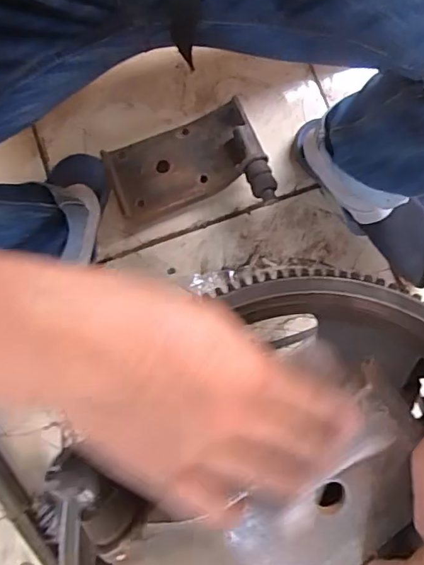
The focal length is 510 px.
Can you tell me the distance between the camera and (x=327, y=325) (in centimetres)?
36.0

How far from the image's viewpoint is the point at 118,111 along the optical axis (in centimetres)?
71.4

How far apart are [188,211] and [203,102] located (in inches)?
6.28

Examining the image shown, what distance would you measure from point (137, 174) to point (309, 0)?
0.404 m

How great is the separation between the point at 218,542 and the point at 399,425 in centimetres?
12.6

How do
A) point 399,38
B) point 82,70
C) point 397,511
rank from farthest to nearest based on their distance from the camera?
point 82,70
point 397,511
point 399,38

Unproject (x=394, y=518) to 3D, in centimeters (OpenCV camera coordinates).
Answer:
(11.6, 14.4, 33.1)

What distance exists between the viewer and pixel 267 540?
1.036 feet

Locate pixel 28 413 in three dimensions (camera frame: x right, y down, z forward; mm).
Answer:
(-230, 158, 709)

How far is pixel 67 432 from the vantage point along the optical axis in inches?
27.98

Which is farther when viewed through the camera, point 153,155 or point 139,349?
point 153,155

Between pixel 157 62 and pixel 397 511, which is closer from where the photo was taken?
pixel 397 511

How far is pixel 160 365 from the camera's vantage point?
0.210 meters

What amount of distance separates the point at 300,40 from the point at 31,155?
1.576ft

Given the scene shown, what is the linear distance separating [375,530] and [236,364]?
184 millimetres

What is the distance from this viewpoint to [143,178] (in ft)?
2.249

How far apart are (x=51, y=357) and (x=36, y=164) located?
1.933 feet

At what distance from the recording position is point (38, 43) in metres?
0.390

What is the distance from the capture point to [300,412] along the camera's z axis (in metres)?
0.252

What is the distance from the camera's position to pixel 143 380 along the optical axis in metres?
0.209

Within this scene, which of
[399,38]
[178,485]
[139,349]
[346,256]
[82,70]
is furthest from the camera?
[346,256]

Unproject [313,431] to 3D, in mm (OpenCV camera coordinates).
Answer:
(53, 72, 265)

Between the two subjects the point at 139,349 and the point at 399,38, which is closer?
the point at 139,349
